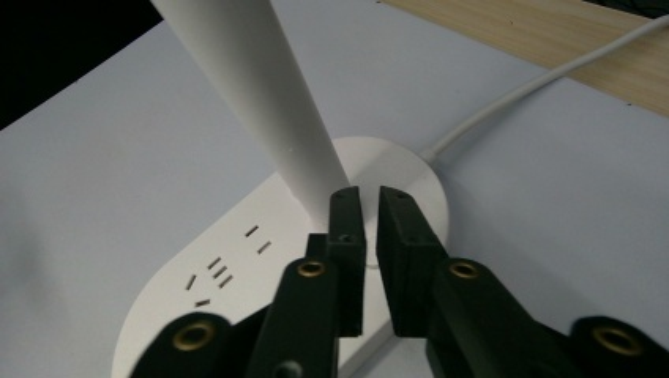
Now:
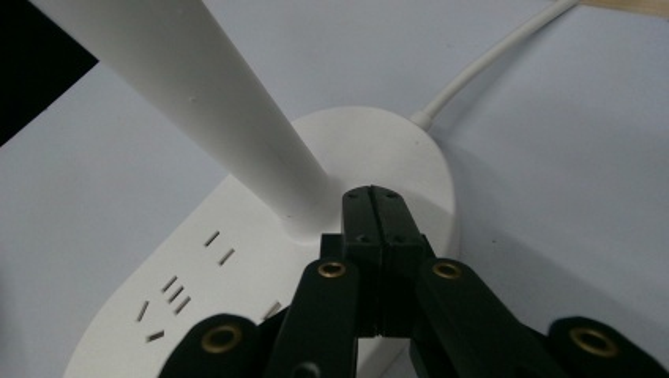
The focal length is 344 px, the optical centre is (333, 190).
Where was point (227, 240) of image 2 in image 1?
[266, 233]
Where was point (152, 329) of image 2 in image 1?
[199, 298]
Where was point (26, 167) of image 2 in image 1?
[57, 138]
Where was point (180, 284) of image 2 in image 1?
[224, 264]
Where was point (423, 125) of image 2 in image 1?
[429, 161]
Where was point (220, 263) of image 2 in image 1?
[258, 252]
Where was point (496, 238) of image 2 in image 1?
[475, 257]
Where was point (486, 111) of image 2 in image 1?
[481, 153]
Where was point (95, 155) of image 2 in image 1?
[129, 137]
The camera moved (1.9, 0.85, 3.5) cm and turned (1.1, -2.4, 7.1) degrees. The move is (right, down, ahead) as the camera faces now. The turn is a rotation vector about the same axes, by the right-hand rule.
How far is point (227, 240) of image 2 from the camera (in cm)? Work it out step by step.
Match in image 1: (266, 233)
Lens distortion: small
Corrected for the turn = (266, 233) rotated by (-1.1, 2.4, -7.1) degrees = (287, 246)
Parallax in x = 287 - 227 = 60 px
Pixels from centre = 287 - 333 = -46 px
Depth = (focal length * move right - pixels from centre * move ahead) / parallax = (344 * 1.9 - (-46) * 3.5) / 60 = (653.6 - (-161)) / 60 = 814.6 / 60 = 13.6 cm
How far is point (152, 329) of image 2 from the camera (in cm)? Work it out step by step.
Match in image 1: (199, 298)
Lens distortion: small
Corrected for the turn = (199, 298) rotated by (-1.1, 2.4, -7.1) degrees = (229, 318)
Parallax in x = 229 - 152 = 77 px
Pixels from centre = 229 - 333 = -104 px
Depth = (focal length * move right - pixels from centre * move ahead) / parallax = (344 * 1.9 - (-104) * 3.5) / 77 = (653.6 - (-364)) / 77 = 1017.6 / 77 = 13.2 cm
